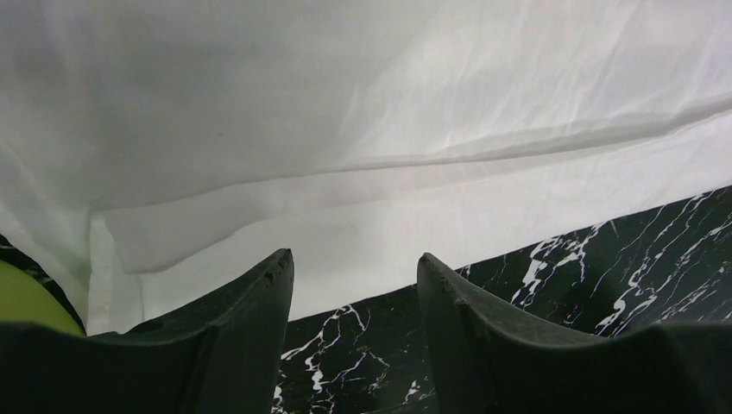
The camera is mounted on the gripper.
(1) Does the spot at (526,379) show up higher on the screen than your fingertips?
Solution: no
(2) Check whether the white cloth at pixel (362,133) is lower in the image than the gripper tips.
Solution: no
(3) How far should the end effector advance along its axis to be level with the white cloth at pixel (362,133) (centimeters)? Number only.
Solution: 5
